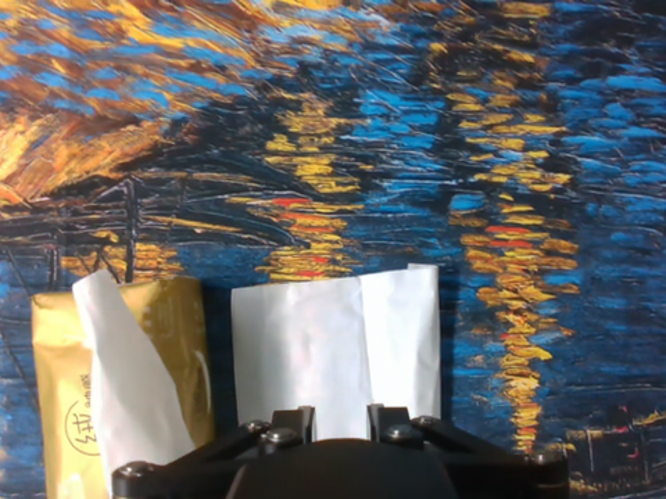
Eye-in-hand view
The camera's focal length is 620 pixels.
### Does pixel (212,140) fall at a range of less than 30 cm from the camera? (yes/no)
No.

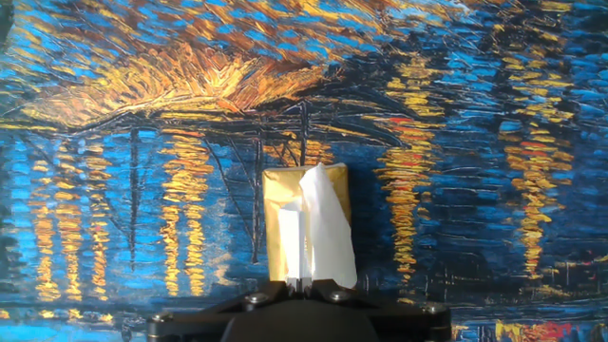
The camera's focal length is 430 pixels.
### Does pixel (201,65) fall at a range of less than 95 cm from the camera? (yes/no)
Yes.

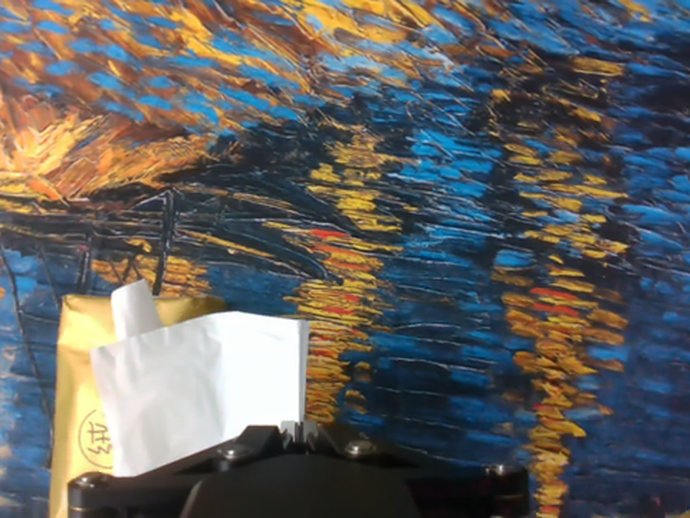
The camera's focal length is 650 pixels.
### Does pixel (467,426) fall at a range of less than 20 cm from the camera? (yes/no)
No.

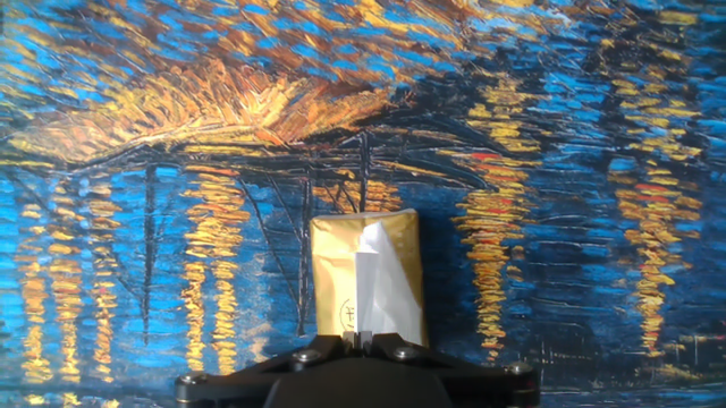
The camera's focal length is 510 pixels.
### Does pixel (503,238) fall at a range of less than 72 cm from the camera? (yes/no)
Yes.

